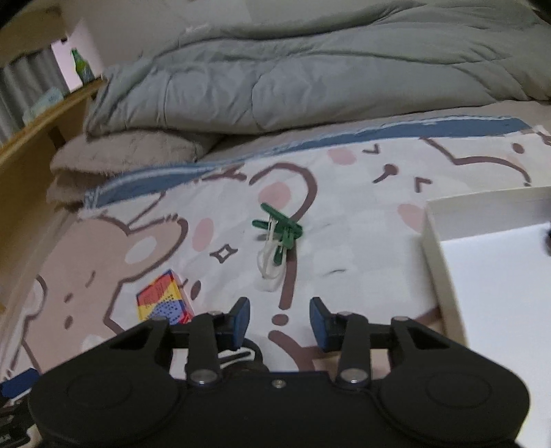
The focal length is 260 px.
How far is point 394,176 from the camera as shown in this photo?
27.7cm

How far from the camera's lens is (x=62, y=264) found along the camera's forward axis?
350 mm

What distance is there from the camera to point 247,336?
208 mm

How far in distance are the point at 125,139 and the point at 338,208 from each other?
47.5cm

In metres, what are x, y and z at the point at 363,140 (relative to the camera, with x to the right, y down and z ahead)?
(0.117, -0.141, 0.331)

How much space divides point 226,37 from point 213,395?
0.820 m

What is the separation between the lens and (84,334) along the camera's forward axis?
0.825ft

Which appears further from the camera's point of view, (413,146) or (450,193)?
(413,146)

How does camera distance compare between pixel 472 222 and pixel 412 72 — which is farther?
pixel 412 72

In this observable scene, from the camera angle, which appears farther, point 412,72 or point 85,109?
point 85,109

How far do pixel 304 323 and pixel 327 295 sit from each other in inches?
1.25

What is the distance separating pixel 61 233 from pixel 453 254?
0.787 m

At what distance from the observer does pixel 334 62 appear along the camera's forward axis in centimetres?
43.6

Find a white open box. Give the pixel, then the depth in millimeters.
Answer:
[436,248], 168 millimeters

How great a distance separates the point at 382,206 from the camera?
259 mm

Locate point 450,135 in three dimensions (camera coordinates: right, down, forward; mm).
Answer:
(262, -160, 308)

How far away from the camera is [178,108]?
0.443m

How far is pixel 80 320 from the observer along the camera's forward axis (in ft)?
0.883
